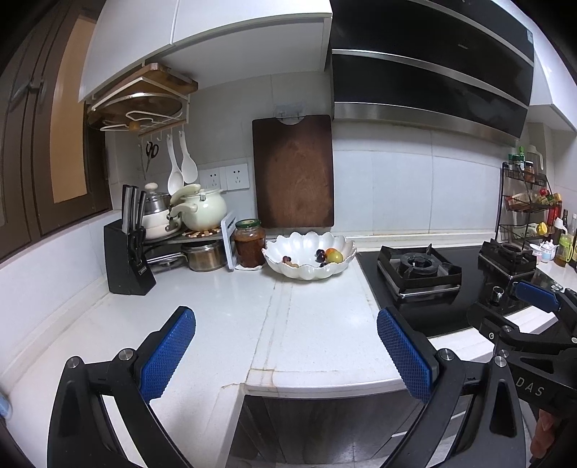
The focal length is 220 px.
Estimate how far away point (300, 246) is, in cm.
77.4
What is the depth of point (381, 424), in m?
0.351
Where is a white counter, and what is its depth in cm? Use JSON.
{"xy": [224, 324], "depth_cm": 44.9}
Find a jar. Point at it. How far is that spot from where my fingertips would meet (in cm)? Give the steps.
Where the fingertips would meet: pixel (285, 302), depth ≈ 13.1 cm
Jar: pixel (250, 243), depth ≈ 67.3 cm
Forward = object depth − fingertip depth = 67.3 − 13.1 = 54.2 cm
Right of the fingertips ≈ -10.9 cm
Down from the fingertips ≈ -3.8 cm
Total distance = √(forward² + right² + down²) = √(54.2² + (-10.9)² + (-3.8)²) = 55.4 cm
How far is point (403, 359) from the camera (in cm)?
7.8
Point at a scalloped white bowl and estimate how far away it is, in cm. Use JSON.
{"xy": [309, 254], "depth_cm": 75.5}
